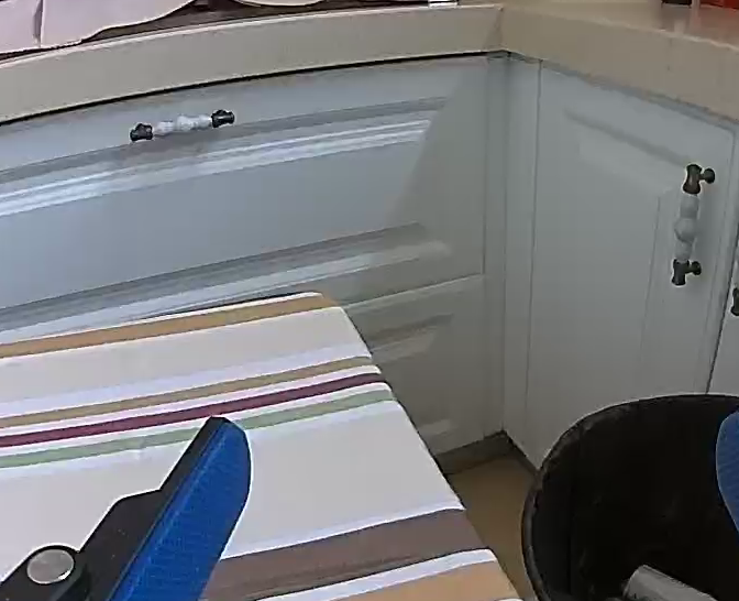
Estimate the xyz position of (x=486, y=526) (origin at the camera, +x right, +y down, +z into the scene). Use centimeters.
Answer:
(18.3, 37.5, 105.7)

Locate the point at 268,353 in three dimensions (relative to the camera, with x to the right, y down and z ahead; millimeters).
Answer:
(-68, 36, 452)

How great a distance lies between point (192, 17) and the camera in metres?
0.717

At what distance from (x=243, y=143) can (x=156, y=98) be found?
0.118 meters

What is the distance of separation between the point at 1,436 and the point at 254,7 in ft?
1.855

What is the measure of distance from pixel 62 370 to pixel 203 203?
0.374 metres

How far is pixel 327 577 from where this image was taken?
0.285 meters

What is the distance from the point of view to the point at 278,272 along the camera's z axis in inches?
33.83

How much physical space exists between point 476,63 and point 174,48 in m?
0.378

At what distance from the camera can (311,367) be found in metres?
0.435

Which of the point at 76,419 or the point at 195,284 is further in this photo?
the point at 195,284

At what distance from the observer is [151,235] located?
2.545 ft

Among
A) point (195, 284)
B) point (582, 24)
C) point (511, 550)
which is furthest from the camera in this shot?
point (511, 550)

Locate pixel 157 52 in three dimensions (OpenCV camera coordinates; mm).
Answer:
(-236, -259, 669)

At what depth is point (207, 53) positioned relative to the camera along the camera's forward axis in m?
0.688

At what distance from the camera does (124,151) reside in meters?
0.722

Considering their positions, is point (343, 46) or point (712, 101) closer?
point (712, 101)

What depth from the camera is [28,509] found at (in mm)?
326

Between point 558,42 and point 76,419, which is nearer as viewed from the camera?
point 76,419

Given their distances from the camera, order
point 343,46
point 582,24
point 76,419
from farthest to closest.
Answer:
point 343,46 > point 582,24 > point 76,419

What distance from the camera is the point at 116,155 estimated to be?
0.720 metres

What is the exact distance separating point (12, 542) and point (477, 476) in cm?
94.8

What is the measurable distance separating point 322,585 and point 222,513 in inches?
7.52
